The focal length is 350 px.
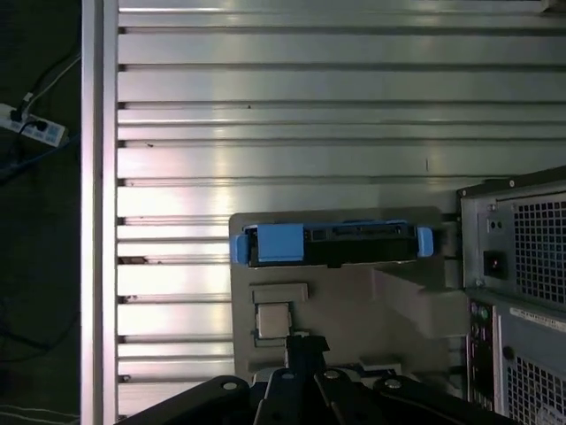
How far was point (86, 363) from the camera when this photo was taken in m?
0.35

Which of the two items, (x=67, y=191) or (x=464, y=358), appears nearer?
(x=464, y=358)

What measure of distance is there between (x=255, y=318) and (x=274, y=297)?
29mm

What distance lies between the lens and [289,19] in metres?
0.37

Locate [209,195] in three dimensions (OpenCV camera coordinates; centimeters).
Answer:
(-7.4, -2.2, 36.2)

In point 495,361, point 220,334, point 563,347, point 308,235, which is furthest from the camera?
point 220,334

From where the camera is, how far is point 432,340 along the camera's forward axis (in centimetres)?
35.6

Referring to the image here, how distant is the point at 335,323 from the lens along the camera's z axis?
352 mm

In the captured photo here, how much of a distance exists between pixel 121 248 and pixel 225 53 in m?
0.23

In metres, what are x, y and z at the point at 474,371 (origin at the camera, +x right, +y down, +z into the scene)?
(0.189, 0.151, 0.338)

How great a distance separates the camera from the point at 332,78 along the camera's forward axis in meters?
0.37

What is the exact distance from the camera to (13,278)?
45.25 inches

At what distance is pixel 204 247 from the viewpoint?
14.17 inches

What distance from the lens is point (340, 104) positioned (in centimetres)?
37.2

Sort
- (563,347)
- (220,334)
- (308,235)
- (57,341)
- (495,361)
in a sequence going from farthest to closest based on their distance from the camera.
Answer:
(57,341) → (220,334) → (495,361) → (563,347) → (308,235)

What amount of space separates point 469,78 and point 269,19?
0.733ft

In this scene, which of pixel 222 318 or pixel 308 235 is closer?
pixel 308 235

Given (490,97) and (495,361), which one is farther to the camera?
(490,97)

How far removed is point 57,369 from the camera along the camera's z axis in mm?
1152

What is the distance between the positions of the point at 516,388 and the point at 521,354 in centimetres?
3.0

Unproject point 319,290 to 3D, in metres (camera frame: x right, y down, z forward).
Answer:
(0.039, 0.074, 0.353)

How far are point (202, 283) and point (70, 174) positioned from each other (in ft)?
3.46

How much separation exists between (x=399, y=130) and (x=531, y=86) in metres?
0.15
